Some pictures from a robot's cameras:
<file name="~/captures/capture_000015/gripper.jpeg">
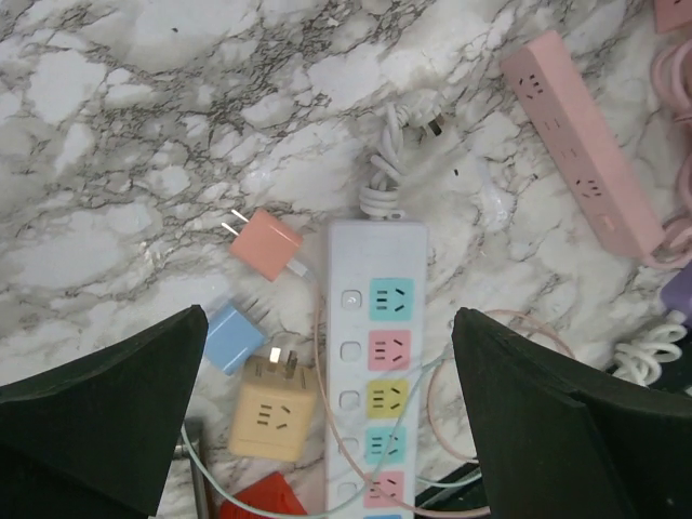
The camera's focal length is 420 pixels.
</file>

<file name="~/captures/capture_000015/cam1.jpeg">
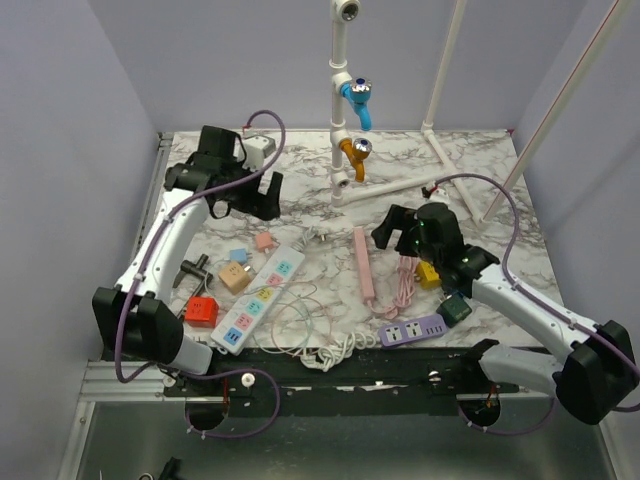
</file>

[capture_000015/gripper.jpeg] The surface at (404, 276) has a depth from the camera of 33.2 centimetres.
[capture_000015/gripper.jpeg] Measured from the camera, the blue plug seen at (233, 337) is 32.2 centimetres away.
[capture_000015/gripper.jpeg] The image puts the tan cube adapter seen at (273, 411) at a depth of 30.7 centimetres.
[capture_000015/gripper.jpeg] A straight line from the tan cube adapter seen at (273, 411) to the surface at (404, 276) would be 14.1 centimetres long.
